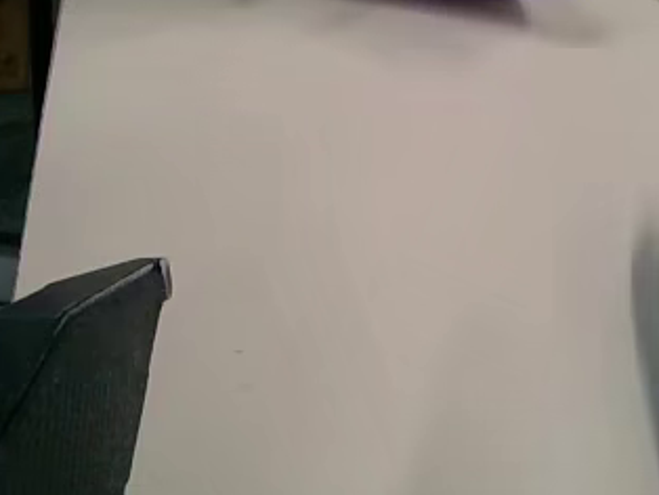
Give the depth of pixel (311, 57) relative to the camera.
39.8 centimetres
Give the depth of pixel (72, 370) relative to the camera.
7.5 centimetres
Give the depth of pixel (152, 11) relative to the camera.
41.9 centimetres
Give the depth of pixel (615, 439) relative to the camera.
21.6 centimetres
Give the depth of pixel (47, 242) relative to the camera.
25.8 centimetres
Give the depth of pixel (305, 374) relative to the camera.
22.4 centimetres
